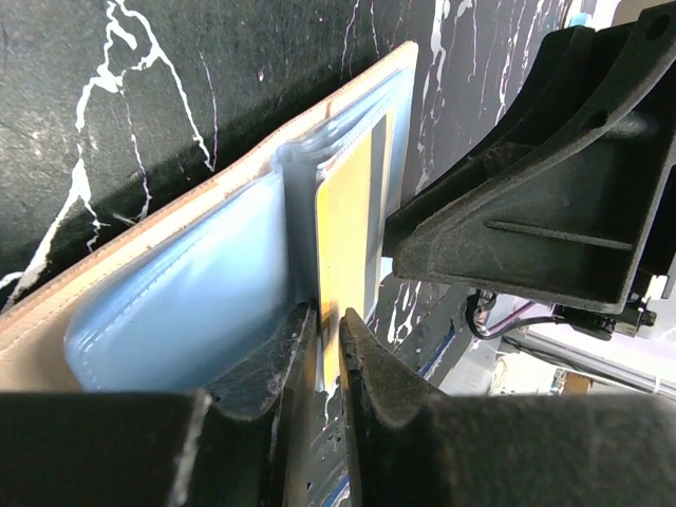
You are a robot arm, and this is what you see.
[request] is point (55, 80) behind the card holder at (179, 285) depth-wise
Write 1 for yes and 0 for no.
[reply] 0
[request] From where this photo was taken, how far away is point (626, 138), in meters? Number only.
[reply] 0.151
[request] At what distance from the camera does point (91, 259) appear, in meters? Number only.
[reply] 0.085
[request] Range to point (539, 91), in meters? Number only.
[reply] 0.186
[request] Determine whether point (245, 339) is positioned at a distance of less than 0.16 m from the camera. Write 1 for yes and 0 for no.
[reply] 1
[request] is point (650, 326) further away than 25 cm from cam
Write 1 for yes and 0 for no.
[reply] 1
